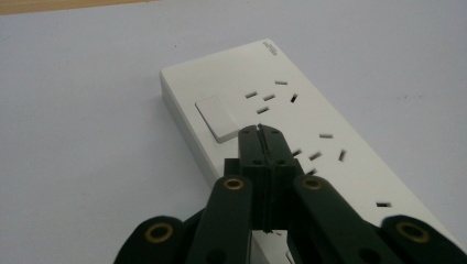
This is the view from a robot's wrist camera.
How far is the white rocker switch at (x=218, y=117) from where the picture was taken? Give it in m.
The camera is 0.132 m from the white rocker switch at (x=218, y=117).

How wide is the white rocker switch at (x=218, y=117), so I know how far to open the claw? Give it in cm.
1.4 cm, roughly.

